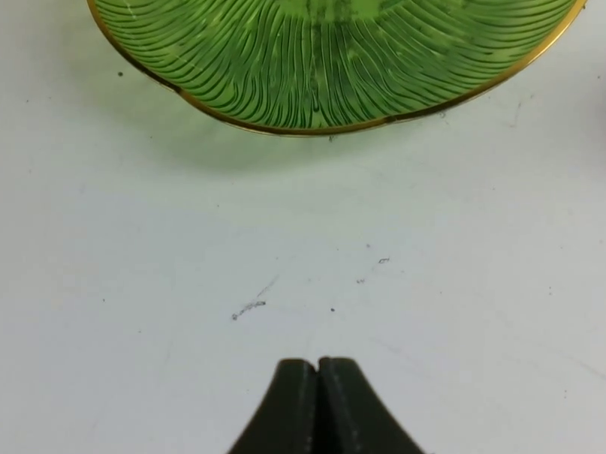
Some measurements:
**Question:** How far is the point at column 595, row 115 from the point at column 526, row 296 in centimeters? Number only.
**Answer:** 8.4

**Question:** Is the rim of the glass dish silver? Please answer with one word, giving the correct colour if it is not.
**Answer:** Gold

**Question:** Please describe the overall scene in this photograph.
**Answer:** A green, ribbed glass dish with a gold rim is partly visible at the top of the view, resting on a white surface marked with small dark specks and scuffs. The dark tips of a gripper extend into the view from the bottom edge.

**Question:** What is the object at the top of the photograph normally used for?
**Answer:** It is normally used for serving or displaying food.

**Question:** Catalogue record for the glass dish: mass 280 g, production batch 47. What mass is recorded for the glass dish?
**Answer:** The recorded mass of the glass dish is 280 g.

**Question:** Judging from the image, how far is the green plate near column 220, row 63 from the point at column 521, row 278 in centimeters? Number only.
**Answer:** 16.9

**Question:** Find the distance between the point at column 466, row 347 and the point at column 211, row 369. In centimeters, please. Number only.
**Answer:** 11.2

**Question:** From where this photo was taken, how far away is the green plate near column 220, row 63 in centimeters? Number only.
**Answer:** 32.5

